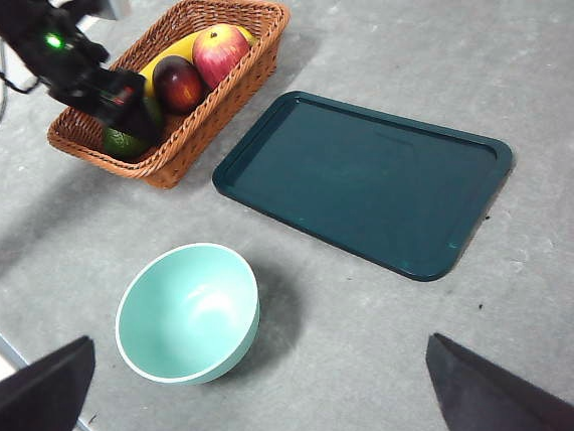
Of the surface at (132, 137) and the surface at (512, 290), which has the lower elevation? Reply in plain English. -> The surface at (512, 290) is lower.
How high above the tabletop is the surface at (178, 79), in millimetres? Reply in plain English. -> Its height is 61 mm.
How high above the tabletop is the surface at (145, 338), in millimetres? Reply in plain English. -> It's 35 mm up.
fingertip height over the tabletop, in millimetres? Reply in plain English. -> I'd estimate 240 mm.
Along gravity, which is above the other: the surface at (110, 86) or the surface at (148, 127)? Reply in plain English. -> It's the surface at (110, 86).
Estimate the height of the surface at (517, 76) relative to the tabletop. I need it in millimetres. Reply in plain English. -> Its height is 0 mm.
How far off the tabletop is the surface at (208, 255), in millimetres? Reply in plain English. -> Its height is 53 mm.
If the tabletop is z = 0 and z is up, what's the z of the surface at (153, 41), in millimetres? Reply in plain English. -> It's 51 mm up.
